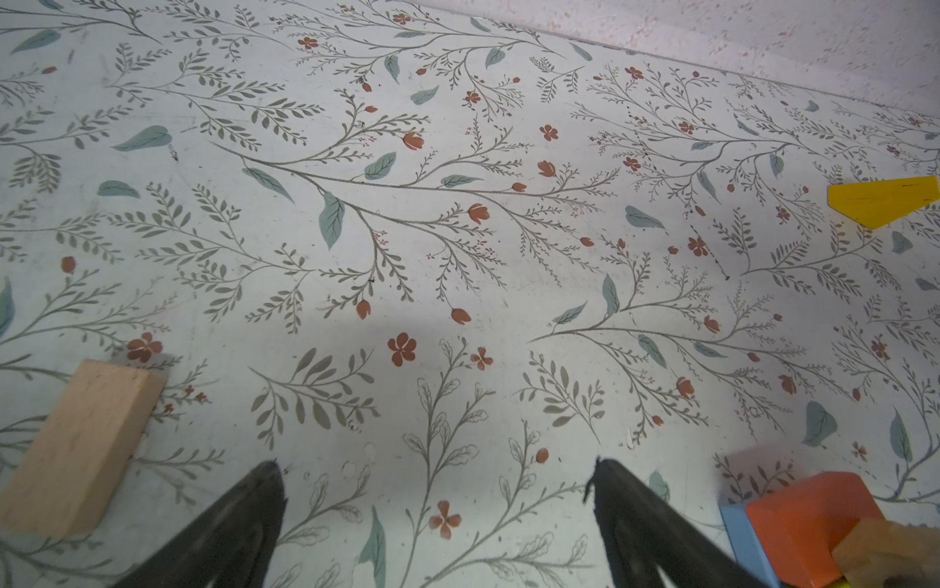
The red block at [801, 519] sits 6.0 inches from the camera.
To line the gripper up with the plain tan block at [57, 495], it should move 5.8 inches left and 1.4 inches down.
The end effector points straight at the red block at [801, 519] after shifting 6.6 inches right and 2.7 inches down.
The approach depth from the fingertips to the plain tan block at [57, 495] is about 0.8 inches.
